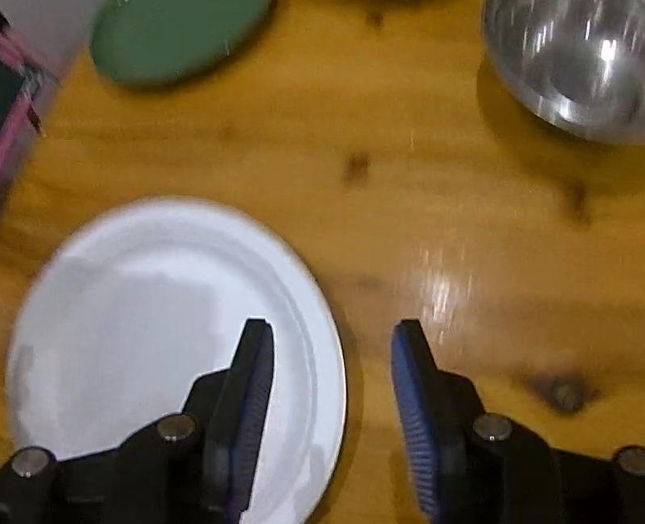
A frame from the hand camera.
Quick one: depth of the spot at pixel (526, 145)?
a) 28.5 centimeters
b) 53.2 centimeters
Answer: a) 28.5 centimeters
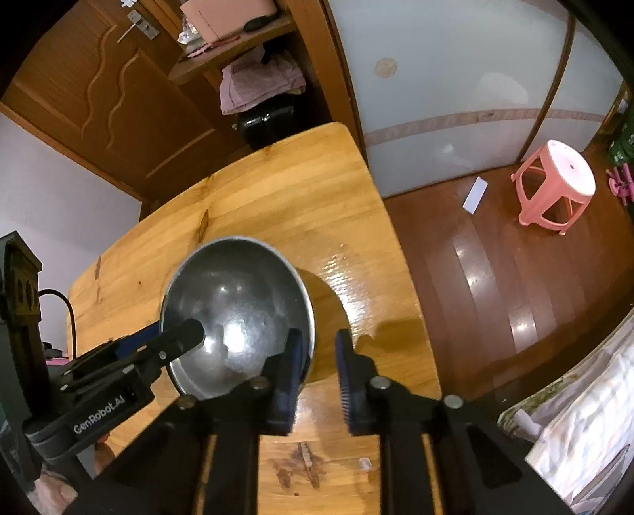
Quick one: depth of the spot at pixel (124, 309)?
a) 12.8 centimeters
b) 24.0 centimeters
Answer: b) 24.0 centimeters
